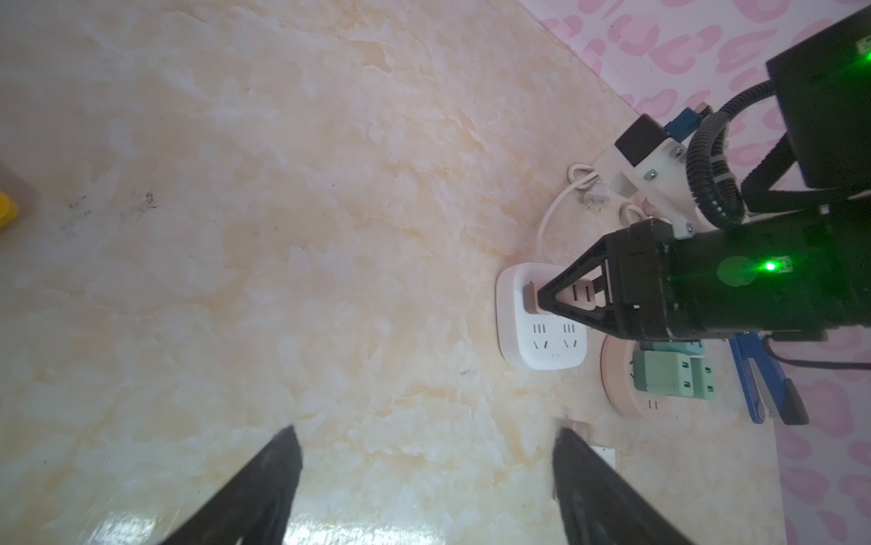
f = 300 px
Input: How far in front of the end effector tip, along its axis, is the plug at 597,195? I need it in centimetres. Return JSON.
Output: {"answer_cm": 34}
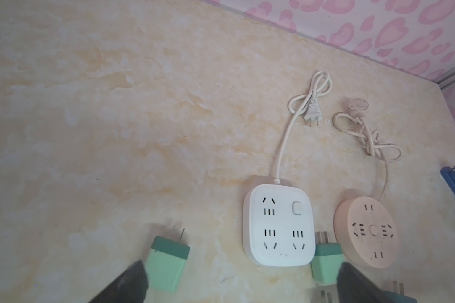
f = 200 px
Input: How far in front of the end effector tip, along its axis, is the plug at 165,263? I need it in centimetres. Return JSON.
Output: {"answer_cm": 8}
